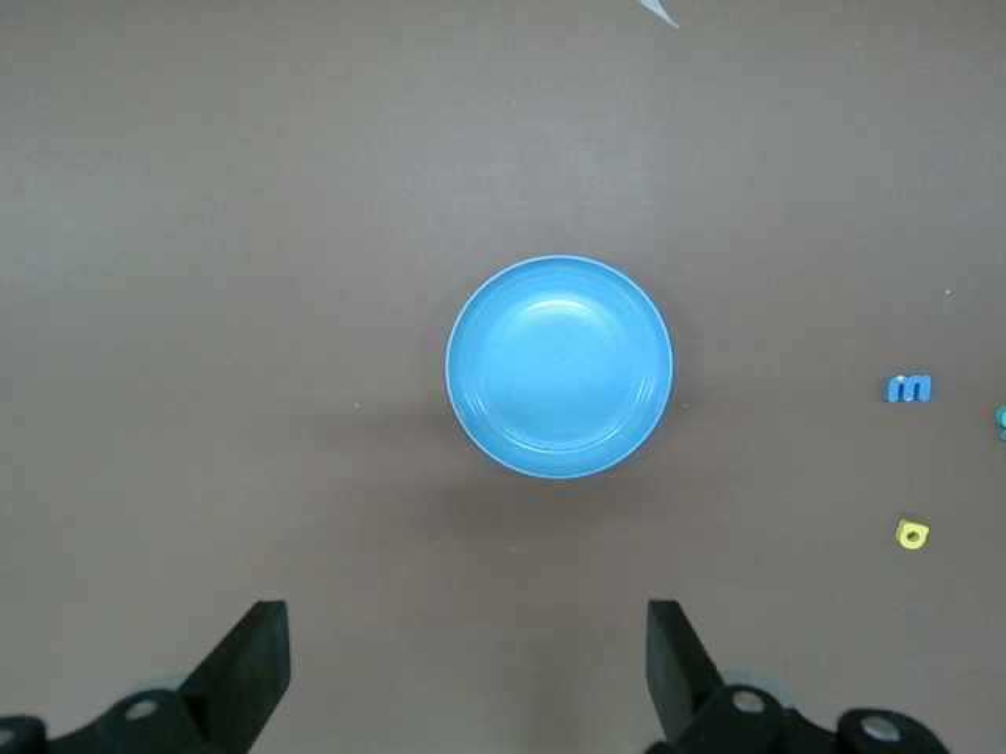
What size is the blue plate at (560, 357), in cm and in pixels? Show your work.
Real size ≈ 19.7 cm
Edge pixels: (479, 446), (638, 287)
Apparent size = √((638 - 479)² + (446 - 287)²) = 225 px
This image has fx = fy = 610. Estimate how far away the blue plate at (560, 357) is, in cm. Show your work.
Depth = focal length · real size / apparent size = 610 · 19.7 / 225 = 53.4 cm
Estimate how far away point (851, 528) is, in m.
0.569
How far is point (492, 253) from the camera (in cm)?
54.0
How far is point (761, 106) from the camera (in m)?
0.509
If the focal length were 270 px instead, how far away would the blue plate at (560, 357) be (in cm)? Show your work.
Depth = focal length · real size / apparent size = 270 · 19.7 / 225 = 23.6 cm
